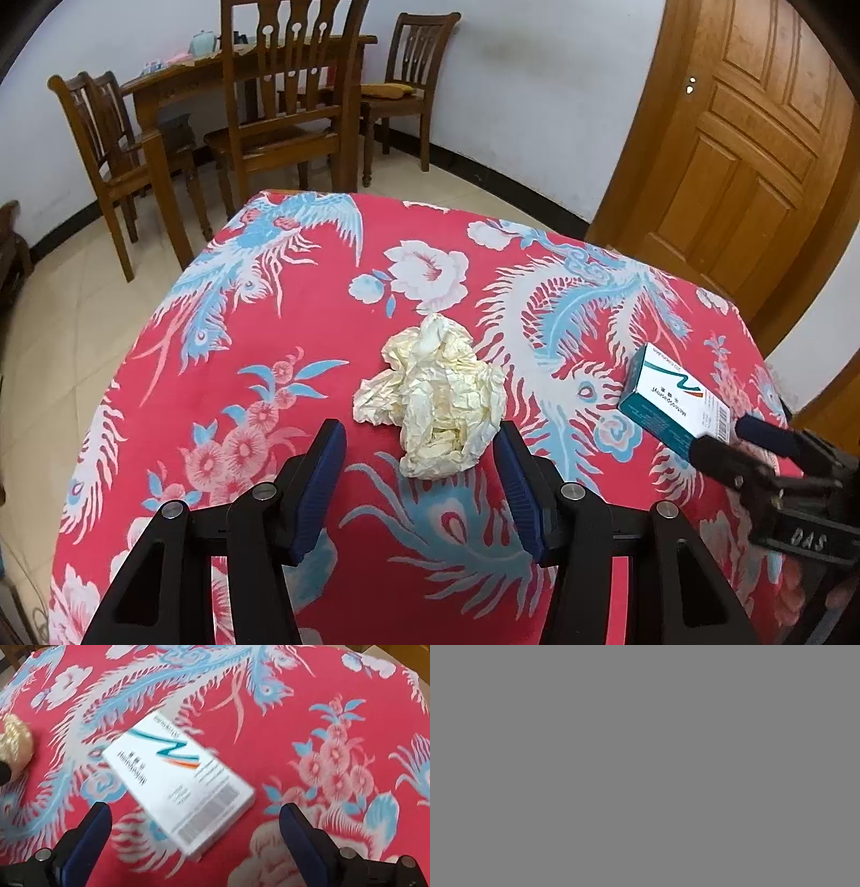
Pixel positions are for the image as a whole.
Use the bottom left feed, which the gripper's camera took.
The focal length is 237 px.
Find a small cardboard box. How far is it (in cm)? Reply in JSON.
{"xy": [180, 782], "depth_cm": 12.8}
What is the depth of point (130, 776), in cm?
13.5
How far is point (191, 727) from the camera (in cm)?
17.5
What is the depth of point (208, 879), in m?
0.112
